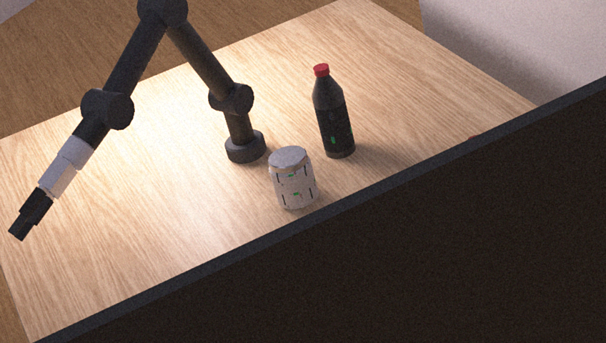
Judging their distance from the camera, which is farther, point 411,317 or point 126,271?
point 126,271

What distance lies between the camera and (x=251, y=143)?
6.839 ft

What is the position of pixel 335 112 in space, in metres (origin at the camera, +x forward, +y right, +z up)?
(1.975, 0.062, 0.112)

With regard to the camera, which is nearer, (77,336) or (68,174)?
(77,336)

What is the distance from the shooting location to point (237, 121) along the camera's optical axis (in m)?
2.05

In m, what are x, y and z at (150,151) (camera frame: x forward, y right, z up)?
(2.216, -0.324, 0.043)

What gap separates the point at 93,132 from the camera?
5.665 ft

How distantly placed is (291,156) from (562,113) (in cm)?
88.4

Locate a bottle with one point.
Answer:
[331,114]

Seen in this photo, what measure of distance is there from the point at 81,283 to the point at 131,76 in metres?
0.40

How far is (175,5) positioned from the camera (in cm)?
183.6

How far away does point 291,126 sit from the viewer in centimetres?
217.3

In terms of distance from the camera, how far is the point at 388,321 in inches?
42.43

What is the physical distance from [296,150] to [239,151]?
204 millimetres

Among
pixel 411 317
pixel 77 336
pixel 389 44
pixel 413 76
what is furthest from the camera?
pixel 389 44

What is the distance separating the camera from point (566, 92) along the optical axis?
225.4 centimetres

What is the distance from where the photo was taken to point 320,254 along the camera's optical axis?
1.00 meters

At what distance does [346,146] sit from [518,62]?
589mm
